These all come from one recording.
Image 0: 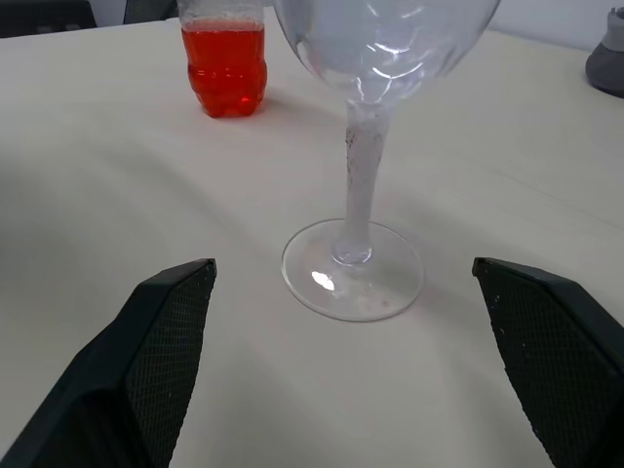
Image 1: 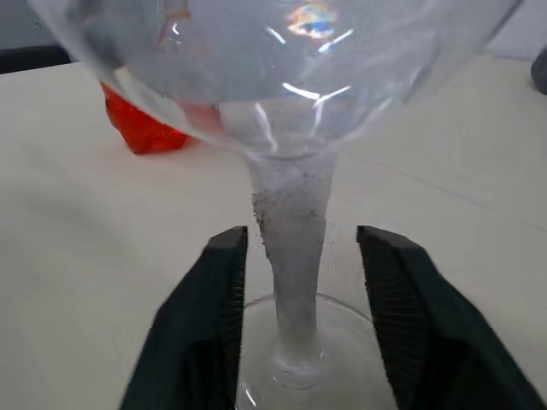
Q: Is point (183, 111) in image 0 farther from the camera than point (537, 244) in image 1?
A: Yep.
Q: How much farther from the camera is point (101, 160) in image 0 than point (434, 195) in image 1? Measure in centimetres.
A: 6.1
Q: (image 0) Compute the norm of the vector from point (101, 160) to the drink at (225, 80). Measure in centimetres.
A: 11.2
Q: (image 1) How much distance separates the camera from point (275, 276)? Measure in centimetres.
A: 8.5
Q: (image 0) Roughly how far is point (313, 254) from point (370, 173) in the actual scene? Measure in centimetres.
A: 6.4
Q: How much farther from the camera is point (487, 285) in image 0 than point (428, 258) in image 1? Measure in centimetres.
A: 2.1
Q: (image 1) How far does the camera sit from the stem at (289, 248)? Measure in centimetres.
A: 7.6
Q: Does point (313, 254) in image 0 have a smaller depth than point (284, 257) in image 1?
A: Nope.
